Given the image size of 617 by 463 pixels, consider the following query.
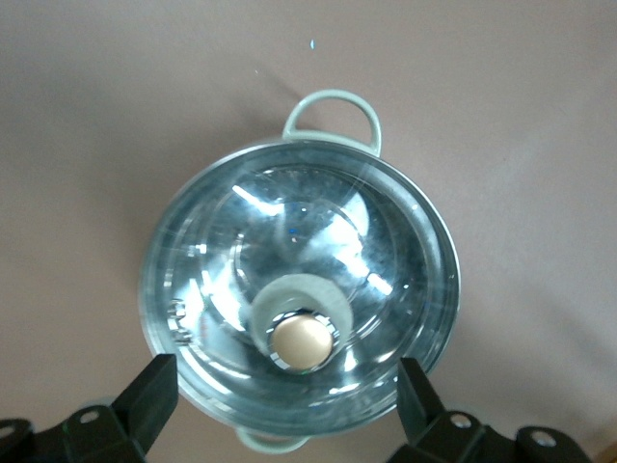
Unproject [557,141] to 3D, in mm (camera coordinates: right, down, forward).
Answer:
(263, -101, 395)

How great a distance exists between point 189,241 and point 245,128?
0.146 m

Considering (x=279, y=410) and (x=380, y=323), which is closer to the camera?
(x=279, y=410)

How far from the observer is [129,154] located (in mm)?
376

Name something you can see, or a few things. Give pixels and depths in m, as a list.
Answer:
- lid knob [300,341]: 0.219 m

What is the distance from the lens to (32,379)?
42.8 cm

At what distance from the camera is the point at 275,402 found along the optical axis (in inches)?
12.30

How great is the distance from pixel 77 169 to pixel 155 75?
0.409 ft

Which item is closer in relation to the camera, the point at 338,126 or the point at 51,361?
the point at 338,126

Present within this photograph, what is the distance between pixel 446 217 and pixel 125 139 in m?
0.345

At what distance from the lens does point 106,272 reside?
0.404 meters

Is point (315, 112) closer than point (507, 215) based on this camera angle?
Yes

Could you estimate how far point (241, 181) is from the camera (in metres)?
0.279

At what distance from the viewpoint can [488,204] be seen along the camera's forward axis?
16.03 inches

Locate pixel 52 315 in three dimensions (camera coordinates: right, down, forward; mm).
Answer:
(-289, 89, 412)

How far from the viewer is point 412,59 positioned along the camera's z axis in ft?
1.207

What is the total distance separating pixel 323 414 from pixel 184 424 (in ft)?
0.729

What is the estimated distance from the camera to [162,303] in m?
0.280
